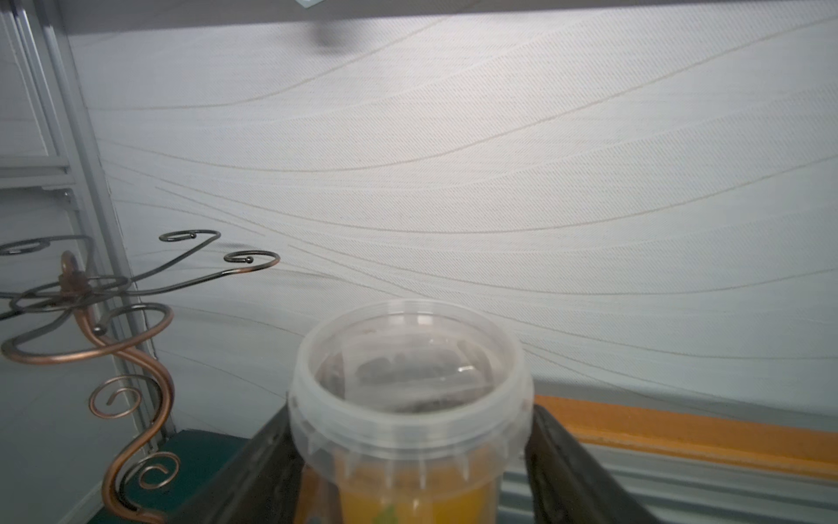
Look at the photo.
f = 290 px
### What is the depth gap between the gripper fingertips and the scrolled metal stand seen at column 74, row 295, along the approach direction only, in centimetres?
about 10.2 centimetres

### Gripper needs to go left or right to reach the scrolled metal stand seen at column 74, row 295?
left

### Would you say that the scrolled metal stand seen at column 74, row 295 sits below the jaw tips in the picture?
no

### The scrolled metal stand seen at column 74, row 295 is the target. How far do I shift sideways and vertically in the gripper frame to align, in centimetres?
22.9 centimetres left, 2.5 centimetres down

